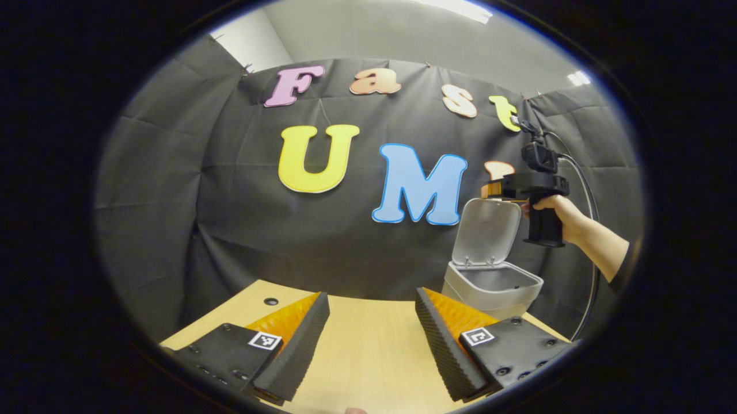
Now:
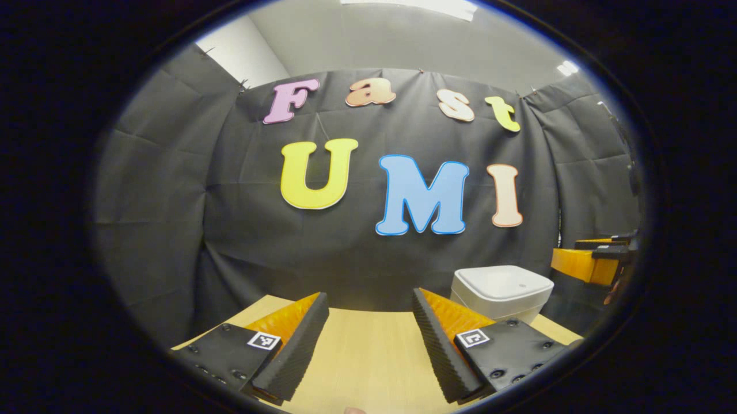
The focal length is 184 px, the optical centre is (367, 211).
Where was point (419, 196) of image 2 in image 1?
[417, 186]
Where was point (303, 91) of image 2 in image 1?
[307, 76]
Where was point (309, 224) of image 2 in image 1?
[305, 208]
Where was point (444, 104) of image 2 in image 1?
[448, 99]
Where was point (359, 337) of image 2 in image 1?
[350, 325]
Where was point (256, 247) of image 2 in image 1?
[249, 230]
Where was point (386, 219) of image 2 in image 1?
[382, 207]
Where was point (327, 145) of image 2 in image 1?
[328, 130]
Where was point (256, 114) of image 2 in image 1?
[258, 97]
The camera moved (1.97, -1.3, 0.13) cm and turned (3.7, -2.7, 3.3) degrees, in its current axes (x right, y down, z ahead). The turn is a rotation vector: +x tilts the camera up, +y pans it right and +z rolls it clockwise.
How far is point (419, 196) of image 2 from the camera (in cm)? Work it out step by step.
Match in image 1: (417, 186)
Lens distortion: small
Without the rotation = (417, 186) rotated by (-3.7, 2.7, -3.3) degrees = (425, 195)
Disparity in x = 425 - 419 = 6 px, too small to triangulate
Depth ~ 71.5 cm
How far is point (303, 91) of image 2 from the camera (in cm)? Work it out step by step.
Match in image 1: (307, 76)
Lens distortion: too large to triangulate
Depth ~ 76.5 cm
